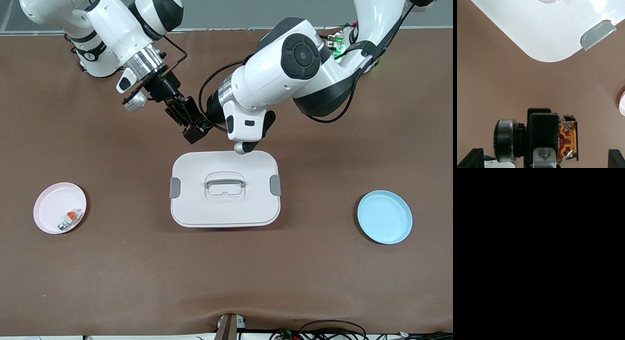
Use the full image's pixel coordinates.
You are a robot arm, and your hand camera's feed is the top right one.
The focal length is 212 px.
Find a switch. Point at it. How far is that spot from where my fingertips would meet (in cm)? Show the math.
Where the fingertips would meet: at (546, 160), depth ~ 16.4 cm
Switch: at (568, 138), depth ~ 18.3 cm
Forward = object depth - fingertip depth = 18.3 - 16.4 = 1.9 cm
Right of the fingertips ~ 1.9 cm
Down from the fingertips ~ -1.2 cm
Distance = sqrt(forward**2 + right**2 + down**2) = sqrt(1.9**2 + 1.9**2 + (-1.2)**2) = 2.9 cm
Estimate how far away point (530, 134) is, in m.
0.15
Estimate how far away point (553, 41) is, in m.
0.36
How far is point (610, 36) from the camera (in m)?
0.55
